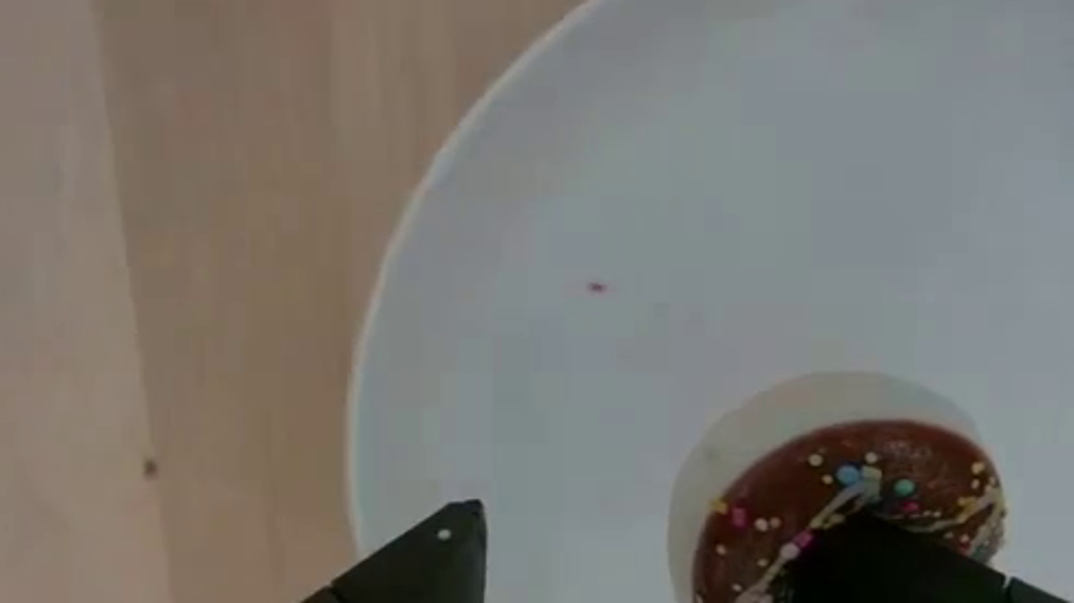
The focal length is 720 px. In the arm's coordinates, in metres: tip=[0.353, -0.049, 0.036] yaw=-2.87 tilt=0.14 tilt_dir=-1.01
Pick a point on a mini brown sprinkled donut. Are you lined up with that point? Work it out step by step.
Mini brown sprinkled donut: pixel (759, 506)
Where the gripper would land: (627, 448)
Error right in the picture ≈ 0.015 m
Error up in the picture ≈ 0.008 m, ignoring height (the point only appears below the landing spot because of the viewpoint)
Picture right, in the arm's axes = (cos(yaw), sin(yaw)) = (cos(-2.87), sin(-2.87)) = (-0.963, -0.268)
Picture up, in the arm's axes = (-sin(yaw), cos(yaw)) = (0.268, -0.963)
Move = error right × picture right + error up × picture up = 0.015 × (-0.963, -0.268) + 0.008 × (0.268, -0.963) = (-0.012, -0.012) m
Goal = tip + move = (0.353, -0.049) + (-0.012, -0.012) = (0.341, -0.061) m
Distance to move = √((-0.012)² + (-0.012)²) = 0.017 m
Lined up (within 0.02 m)? 0.017 < 0.02, so yes
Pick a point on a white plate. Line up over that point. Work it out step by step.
White plate: pixel (518, 248)
Where the gripper would land: (627, 448)
Error right in the picture ≈ -0.020 m
Error up in the picture ≈ 0.039 m
Picture right, in the arm's axes = (cos(yaw), sin(yaw)) = (cos(-2.87), sin(-2.87)) = (-0.963, -0.268)
Picture up, in the arm's axes = (-sin(yaw), cos(yaw)) = (0.268, -0.963)
Move = error right × picture right + error up × picture up = -0.020 × (-0.963, -0.268) + 0.039 × (0.268, -0.963) = (0.030, -0.032) m
Goal = tip + move = (0.353, -0.049) + (0.030, -0.032) = (0.383, -0.081) m
Distance to move = √(0.030² + (-0.032)²) = 0.044 m
Lined up before the move (within 0.02 m)? 0.044 ≥ 0.02, so no
